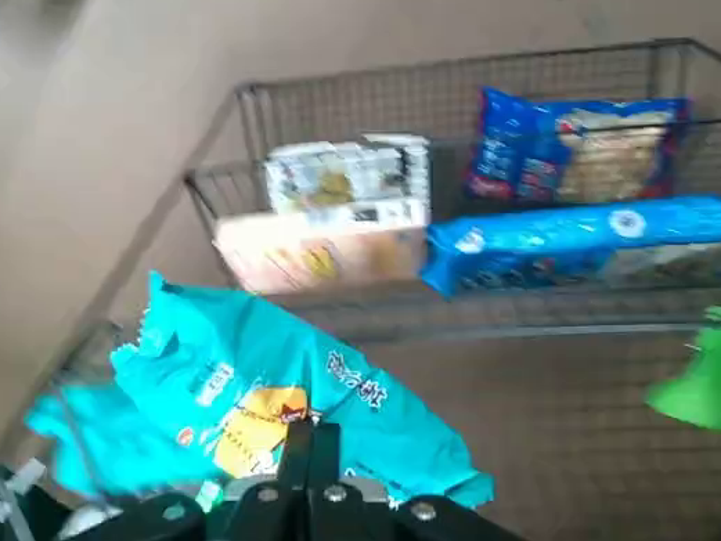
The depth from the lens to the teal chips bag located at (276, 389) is 158 millimetres.
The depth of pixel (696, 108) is 523 millimetres.
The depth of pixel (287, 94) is 547 millimetres.
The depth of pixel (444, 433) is 160 millimetres.
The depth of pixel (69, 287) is 658 millimetres.
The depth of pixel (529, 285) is 414 millimetres.
